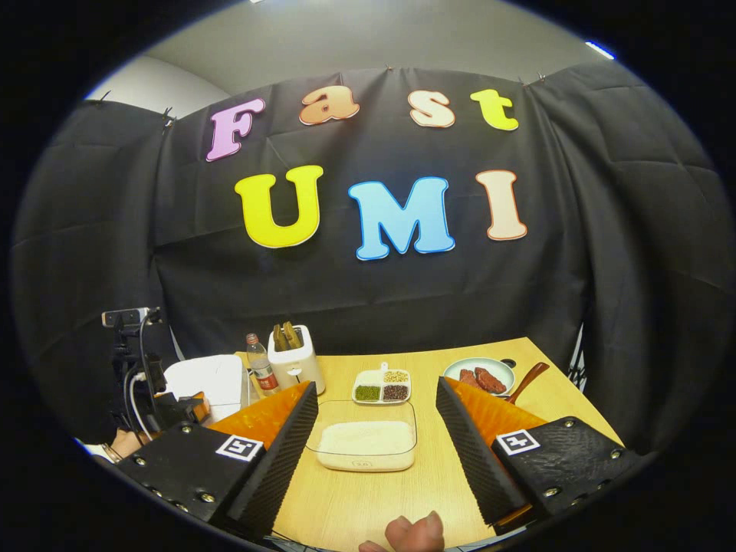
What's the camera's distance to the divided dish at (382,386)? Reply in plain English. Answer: Measured from the camera, the divided dish at (382,386) is 627 millimetres away.
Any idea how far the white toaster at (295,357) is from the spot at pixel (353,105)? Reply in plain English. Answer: Measured in 3D, the distance from the white toaster at (295,357) to the spot at pixel (353,105) is 1012 millimetres.
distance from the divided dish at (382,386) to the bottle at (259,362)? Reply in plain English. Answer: The 3D distance between the divided dish at (382,386) and the bottle at (259,362) comes to 346 millimetres.
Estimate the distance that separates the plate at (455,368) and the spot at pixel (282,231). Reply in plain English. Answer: Taking depth into account, the plate at (455,368) and the spot at pixel (282,231) are 764 millimetres apart.
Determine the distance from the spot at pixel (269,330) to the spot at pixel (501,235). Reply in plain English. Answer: The segment joining the spot at pixel (269,330) and the spot at pixel (501,235) has a length of 994 millimetres.
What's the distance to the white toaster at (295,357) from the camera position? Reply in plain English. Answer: In camera coordinates, the white toaster at (295,357) has a depth of 576 millimetres.
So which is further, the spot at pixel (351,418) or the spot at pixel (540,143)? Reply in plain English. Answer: Between the spot at pixel (540,143) and the spot at pixel (351,418), the one that lies farther from the camera is the spot at pixel (540,143).
